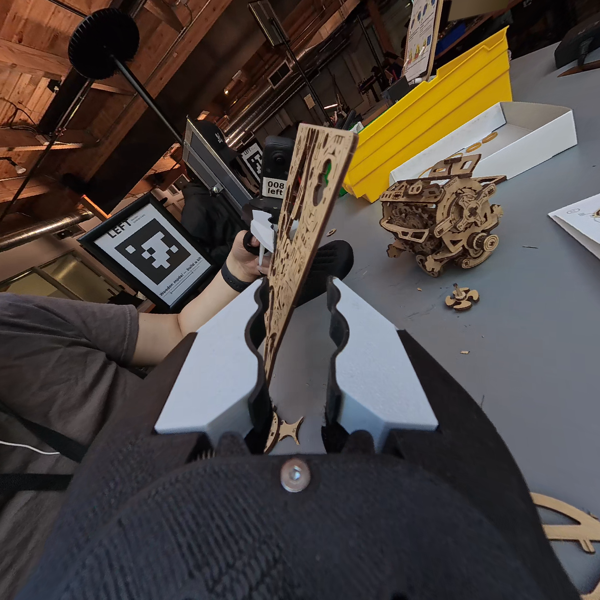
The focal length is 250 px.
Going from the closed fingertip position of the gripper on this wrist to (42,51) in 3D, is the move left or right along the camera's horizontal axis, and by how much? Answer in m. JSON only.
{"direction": "left", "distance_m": 2.984}

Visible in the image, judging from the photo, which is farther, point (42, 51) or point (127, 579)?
point (42, 51)

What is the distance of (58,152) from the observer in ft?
14.60

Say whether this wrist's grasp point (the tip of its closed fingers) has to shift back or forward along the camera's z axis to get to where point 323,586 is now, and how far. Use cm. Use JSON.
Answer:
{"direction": "back", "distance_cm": 11.5}

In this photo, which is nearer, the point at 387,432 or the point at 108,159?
the point at 387,432

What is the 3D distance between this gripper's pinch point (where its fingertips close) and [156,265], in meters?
0.78

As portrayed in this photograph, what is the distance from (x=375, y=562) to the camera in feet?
0.13

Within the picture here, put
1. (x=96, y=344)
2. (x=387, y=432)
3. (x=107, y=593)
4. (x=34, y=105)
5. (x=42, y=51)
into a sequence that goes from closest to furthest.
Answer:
1. (x=107, y=593)
2. (x=387, y=432)
3. (x=96, y=344)
4. (x=42, y=51)
5. (x=34, y=105)

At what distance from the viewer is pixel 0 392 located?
0.935ft

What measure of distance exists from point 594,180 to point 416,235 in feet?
0.48

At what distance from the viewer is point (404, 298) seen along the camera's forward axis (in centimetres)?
23.8

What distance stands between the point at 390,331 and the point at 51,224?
272.56 inches

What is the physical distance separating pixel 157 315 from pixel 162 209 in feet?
1.58

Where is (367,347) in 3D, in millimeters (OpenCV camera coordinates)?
(23, 16, 86)

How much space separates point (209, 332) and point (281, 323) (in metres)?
0.07

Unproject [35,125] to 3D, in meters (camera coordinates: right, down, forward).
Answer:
(-3.868, -2.557, 3.681)

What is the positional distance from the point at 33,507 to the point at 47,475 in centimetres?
2.6

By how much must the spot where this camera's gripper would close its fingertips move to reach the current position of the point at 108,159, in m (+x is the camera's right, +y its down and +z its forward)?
(-3.702, -2.695, 4.710)

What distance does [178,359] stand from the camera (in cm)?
8.2

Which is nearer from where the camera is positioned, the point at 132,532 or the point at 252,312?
the point at 132,532

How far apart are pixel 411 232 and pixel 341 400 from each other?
0.584ft

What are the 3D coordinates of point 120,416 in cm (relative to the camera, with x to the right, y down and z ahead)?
(-4.7, 3.1, 6.6)

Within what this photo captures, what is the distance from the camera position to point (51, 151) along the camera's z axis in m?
4.35

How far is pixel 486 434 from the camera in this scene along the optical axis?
0.06 m

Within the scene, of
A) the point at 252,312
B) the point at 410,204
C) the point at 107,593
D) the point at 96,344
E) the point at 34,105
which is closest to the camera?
the point at 107,593

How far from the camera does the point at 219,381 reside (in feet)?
0.24

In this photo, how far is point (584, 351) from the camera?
127 mm
